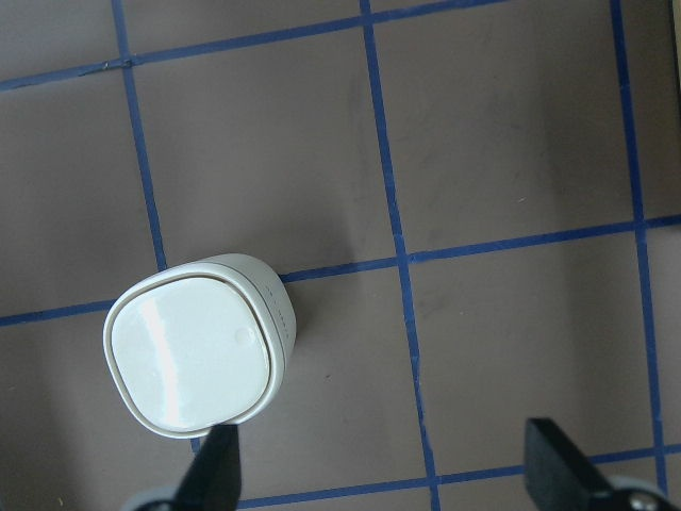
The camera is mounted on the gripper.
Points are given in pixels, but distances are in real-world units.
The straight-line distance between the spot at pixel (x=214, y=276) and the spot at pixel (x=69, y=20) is 32.1 cm.
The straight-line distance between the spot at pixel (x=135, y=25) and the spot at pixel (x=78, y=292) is 27.4 cm.
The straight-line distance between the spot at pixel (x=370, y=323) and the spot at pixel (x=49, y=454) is 37.9 cm.
